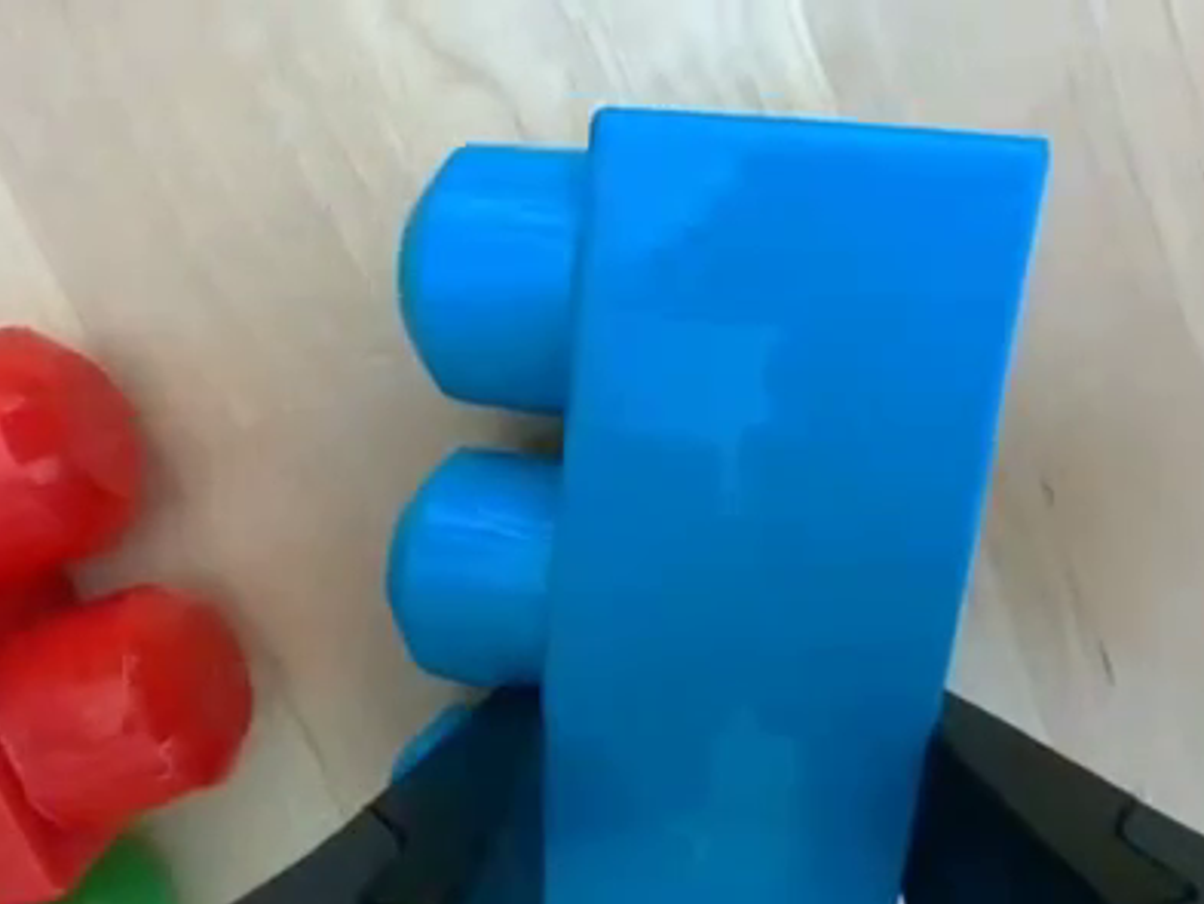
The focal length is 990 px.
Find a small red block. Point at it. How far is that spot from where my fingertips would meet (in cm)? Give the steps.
Where the fingertips would meet: at (715, 725), depth ≈ 10.9 cm
Small red block: at (117, 691), depth ≈ 10.9 cm
Ahead = object depth − fingertip depth = 10.9 − 10.9 = 0.0 cm
Right of the fingertips ≈ -6.6 cm
Down from the fingertips ≈ -0.4 cm
Straight-line distance = √(ahead² + right² + down²) = √(0.0² + (-6.6)² + (-0.4)²) = 6.6 cm
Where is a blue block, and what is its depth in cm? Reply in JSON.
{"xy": [724, 286], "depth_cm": 8.2}
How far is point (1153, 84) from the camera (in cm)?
11.1
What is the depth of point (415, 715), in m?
0.135
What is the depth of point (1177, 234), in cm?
11.5
